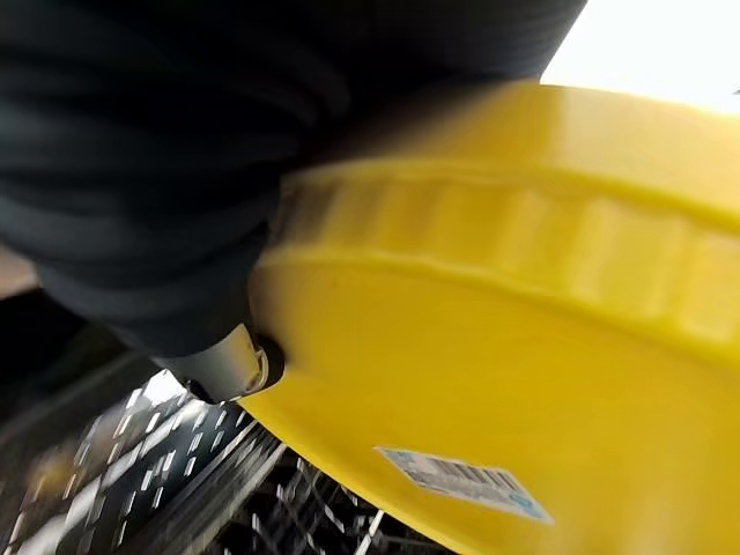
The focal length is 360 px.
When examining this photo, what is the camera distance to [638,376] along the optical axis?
2.65 inches

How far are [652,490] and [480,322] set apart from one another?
72 mm

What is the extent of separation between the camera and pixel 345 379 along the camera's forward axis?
0.383 ft

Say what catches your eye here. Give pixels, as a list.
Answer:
- barcode label [463, 479]

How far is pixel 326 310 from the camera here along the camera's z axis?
93 mm

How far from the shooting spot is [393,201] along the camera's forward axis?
6.9 cm

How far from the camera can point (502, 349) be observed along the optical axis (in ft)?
0.254

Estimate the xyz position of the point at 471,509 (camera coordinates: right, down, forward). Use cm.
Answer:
(5.1, 9.1, 15.8)

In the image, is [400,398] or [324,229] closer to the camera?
[324,229]

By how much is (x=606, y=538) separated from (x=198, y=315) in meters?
0.156

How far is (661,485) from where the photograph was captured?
9.1 centimetres

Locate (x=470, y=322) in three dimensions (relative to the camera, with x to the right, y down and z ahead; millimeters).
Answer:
(24, 5, 74)

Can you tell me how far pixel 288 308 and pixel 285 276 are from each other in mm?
12

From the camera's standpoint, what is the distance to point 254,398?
0.146 meters

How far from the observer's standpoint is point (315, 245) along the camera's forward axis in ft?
0.245

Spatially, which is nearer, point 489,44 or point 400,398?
point 489,44

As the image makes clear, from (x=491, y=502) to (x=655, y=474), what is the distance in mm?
69

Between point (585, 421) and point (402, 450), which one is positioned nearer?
point (585, 421)
